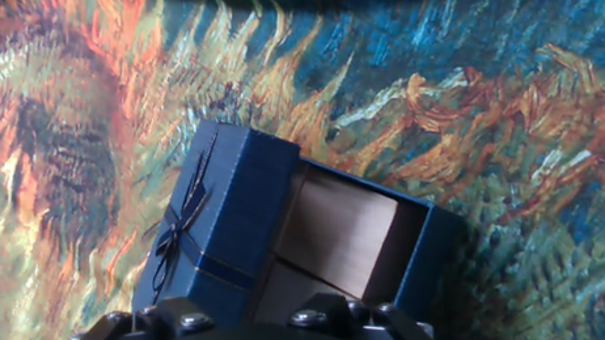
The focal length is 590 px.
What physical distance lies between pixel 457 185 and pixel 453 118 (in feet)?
0.142

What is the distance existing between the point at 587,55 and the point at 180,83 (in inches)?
11.95

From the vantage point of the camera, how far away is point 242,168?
31.1 cm

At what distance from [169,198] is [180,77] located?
0.103 m

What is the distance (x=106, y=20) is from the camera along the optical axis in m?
0.547

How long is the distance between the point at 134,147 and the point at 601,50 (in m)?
0.358

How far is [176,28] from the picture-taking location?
1.663 ft

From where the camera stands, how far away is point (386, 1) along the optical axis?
1.356 ft

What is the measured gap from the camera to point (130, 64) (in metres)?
0.523

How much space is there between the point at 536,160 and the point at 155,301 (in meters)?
0.249

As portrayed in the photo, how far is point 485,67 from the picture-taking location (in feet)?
1.270

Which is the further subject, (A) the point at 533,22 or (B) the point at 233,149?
(A) the point at 533,22

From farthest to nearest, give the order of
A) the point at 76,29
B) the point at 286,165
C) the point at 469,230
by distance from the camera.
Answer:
1. the point at 76,29
2. the point at 469,230
3. the point at 286,165

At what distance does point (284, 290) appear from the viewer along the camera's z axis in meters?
0.359

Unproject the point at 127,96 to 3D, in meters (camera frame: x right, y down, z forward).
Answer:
(-0.157, -0.066, 0.520)

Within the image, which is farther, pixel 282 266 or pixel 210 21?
pixel 210 21

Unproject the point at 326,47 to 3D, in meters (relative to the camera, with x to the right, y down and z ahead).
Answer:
(0.018, -0.091, 0.440)

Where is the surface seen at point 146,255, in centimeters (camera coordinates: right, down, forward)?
(-12.9, 7.1, 48.4)

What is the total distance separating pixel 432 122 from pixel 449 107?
0.014 metres

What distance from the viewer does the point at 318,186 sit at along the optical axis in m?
0.359

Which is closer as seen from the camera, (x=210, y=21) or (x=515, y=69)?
(x=515, y=69)

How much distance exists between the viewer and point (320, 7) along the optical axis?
1.426 ft

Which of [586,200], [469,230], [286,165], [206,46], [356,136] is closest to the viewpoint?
[286,165]
